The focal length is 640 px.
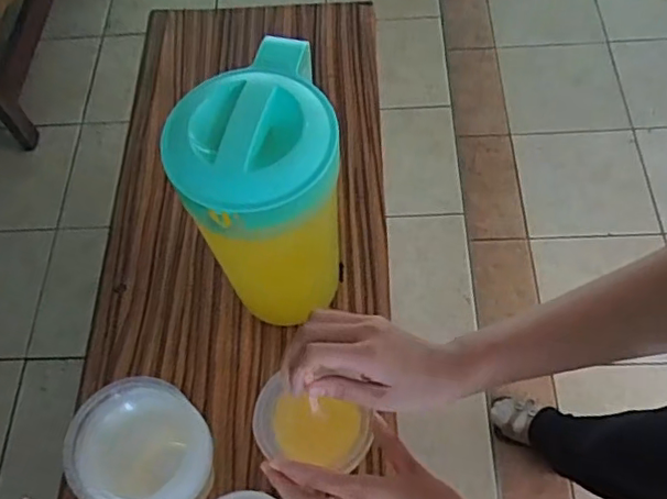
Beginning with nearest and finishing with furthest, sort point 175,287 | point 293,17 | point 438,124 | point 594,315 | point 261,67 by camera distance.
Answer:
point 594,315 < point 261,67 < point 175,287 < point 293,17 < point 438,124

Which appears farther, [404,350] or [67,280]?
[67,280]

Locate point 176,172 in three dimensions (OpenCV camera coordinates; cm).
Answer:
(-10.3, -5.1, 41.8)

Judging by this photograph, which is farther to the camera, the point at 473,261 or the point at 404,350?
the point at 473,261

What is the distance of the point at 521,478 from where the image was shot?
3.847ft

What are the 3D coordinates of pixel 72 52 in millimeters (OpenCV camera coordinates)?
(-663, -501, 1615)

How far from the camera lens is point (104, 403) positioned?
0.443 meters

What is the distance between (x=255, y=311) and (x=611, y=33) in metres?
1.458

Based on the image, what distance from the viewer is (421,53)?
5.090ft

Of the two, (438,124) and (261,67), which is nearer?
(261,67)

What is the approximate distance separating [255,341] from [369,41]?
1.325 feet

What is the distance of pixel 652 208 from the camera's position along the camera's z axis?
141.2 cm

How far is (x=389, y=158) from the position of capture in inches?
54.47

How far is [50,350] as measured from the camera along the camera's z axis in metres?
1.298

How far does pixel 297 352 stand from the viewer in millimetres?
429

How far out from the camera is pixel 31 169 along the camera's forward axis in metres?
1.473

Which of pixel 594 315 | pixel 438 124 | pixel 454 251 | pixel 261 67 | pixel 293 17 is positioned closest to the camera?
pixel 594 315

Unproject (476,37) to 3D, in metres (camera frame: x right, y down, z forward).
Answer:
(0.372, -0.553, 1.662)

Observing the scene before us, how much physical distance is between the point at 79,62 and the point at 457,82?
0.950m

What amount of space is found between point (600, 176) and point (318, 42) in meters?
0.934

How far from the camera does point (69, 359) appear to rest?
1.221m

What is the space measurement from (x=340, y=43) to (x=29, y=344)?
3.056 ft

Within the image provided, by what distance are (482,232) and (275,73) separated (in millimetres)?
1030
